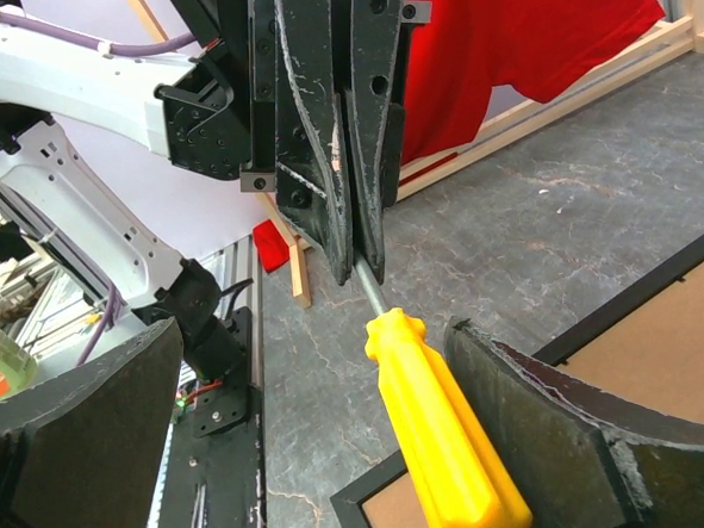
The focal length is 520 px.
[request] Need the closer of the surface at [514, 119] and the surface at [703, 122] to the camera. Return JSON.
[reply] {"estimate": "surface at [703, 122]"}
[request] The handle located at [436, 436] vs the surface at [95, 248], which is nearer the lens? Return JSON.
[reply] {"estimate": "handle located at [436, 436]"}
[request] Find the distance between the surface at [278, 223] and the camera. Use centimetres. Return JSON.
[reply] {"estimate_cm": 72.2}
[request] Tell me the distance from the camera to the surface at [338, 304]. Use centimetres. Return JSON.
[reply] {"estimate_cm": 62.8}
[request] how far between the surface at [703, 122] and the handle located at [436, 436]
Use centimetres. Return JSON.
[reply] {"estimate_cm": 63.4}
